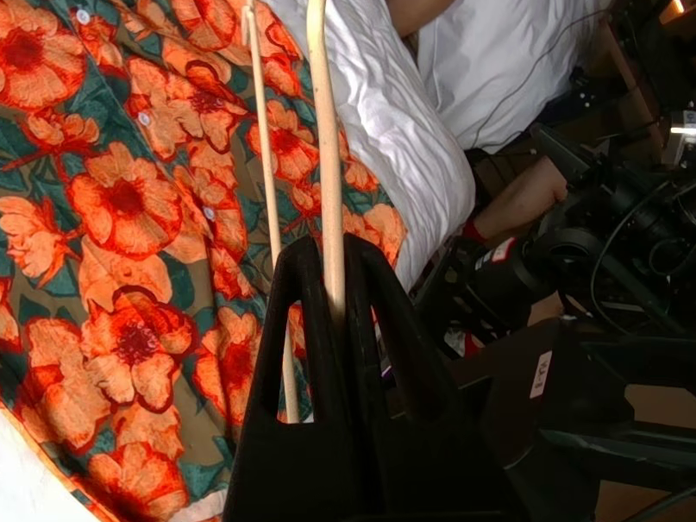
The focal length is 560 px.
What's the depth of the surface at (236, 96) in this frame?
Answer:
0.594 m
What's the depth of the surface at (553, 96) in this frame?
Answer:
1.475 m
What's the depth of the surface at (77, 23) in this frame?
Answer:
0.471 m
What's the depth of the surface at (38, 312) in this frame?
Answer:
0.386 m
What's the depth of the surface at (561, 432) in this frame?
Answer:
0.330 m
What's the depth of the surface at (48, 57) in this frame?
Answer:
0.449 m
